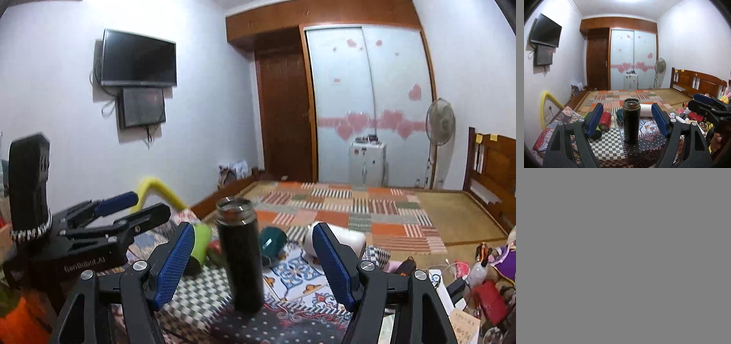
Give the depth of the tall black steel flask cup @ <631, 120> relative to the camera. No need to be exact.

About 25 cm

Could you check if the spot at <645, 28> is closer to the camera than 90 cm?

No

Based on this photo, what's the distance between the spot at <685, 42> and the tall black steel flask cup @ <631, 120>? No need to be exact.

About 176 cm

